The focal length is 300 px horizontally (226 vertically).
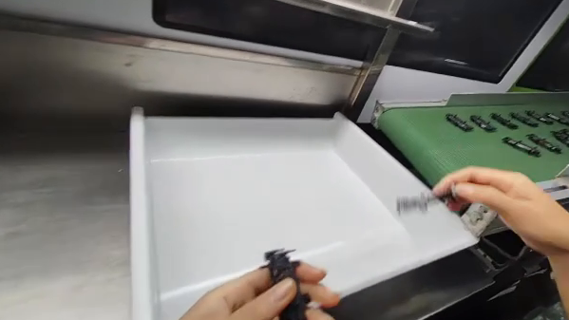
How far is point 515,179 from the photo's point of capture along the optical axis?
228 mm

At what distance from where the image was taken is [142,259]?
33.6 cm

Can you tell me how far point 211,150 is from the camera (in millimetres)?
610

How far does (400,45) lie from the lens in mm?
1036

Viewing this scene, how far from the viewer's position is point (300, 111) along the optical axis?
0.738m

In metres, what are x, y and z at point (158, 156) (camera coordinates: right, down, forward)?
(-0.196, -0.015, 0.581)

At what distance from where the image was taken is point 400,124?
0.552 m

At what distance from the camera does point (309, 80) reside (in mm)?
690

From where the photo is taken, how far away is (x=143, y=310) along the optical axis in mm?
298

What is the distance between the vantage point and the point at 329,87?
2.331 ft

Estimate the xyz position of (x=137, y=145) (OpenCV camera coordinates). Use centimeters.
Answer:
(-19.4, -3.2, 49.6)
